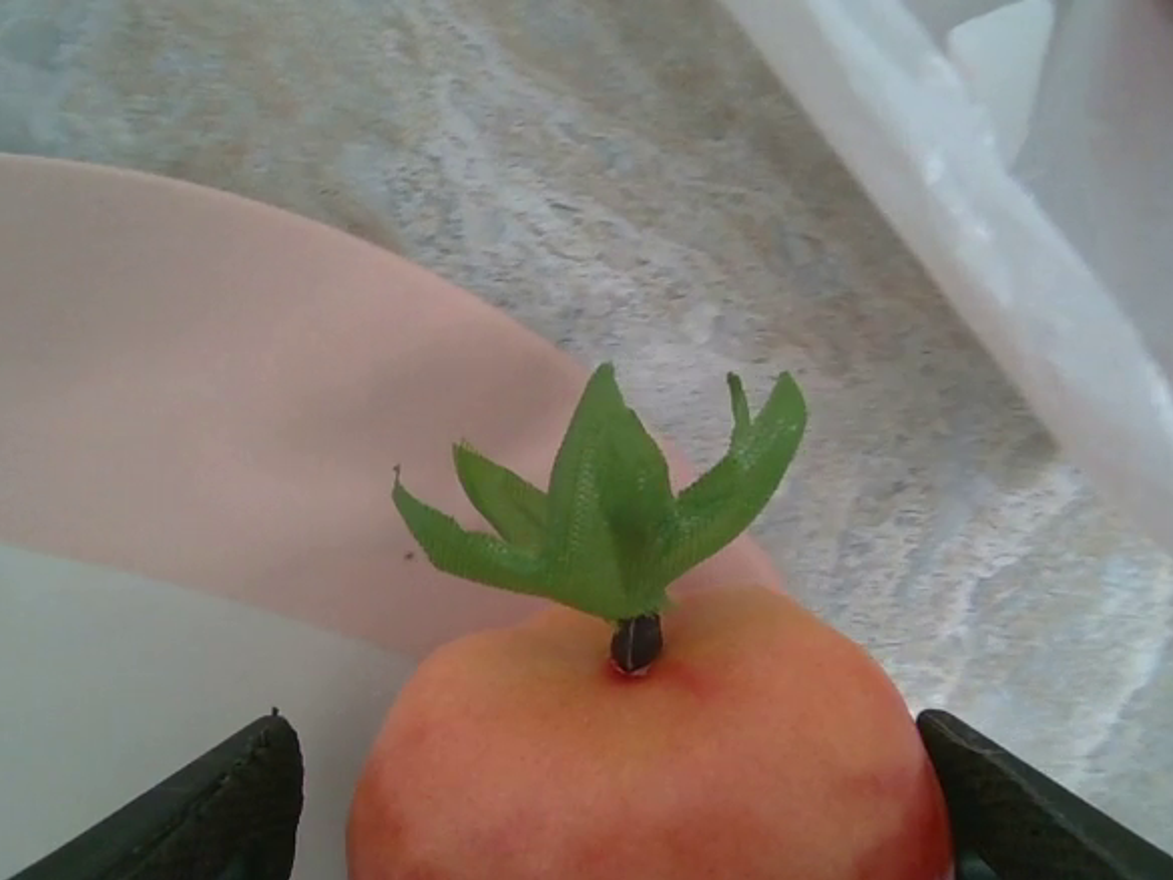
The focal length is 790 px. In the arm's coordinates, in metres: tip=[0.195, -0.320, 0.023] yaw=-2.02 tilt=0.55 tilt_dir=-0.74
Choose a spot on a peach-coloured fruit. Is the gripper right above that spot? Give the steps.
Peach-coloured fruit: pixel (647, 806)
Going straight down, the gripper lands at: (603, 756)
Offset right in the image ≈ -0.001 m
Offset up in the image ≈ 0.004 m
Image right, in the arm's axes = (cos(yaw), sin(yaw)) = (cos(-2.02), sin(-2.02)) = (-0.434, -0.901)
Image up, in the arm's axes = (-sin(yaw), cos(yaw)) = (0.901, -0.434)
Move = offset right · image right + offset up · image up = -0.001 · (-0.434, -0.901) + 0.004 · (0.901, -0.434) = (0.004, -0.001) m
New position = tip + move = (0.195, -0.320) + (0.004, -0.001) = (0.199, -0.321) m
Distance to move = √(0.004² + (-0.001)²) = 0.004 m
Lined up (within 0.02 m)? 0.004 < 0.02, so yes
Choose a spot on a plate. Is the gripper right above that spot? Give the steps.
Plate: pixel (193, 402)
Going straight down, the gripper lands at: (603, 756)
Offset right in the image ≈ -0.053 m
Offset up in the image ≈ 0.045 m
Image right, in the arm's axes = (cos(yaw), sin(yaw)) = (cos(-2.02), sin(-2.02)) = (-0.434, -0.901)
Image up, in the arm's axes = (-sin(yaw), cos(yaw)) = (0.901, -0.434)
Move = offset right · image right + offset up · image up = -0.053 · (-0.434, -0.901) + 0.045 · (0.901, -0.434) = (0.064, 0.028) m
New position = tip + move = (0.195, -0.320) + (0.064, 0.028) = (0.259, -0.292) m
Distance to move = √(0.064² + 0.028²) = 0.070 m
Lined up (within 0.02 m)? 0.070 ≥ 0.02, so no
